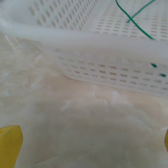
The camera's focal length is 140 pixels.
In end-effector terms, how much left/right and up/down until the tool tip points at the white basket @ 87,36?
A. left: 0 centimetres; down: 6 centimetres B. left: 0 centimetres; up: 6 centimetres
B.
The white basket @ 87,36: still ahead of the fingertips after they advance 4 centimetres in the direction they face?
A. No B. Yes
A.
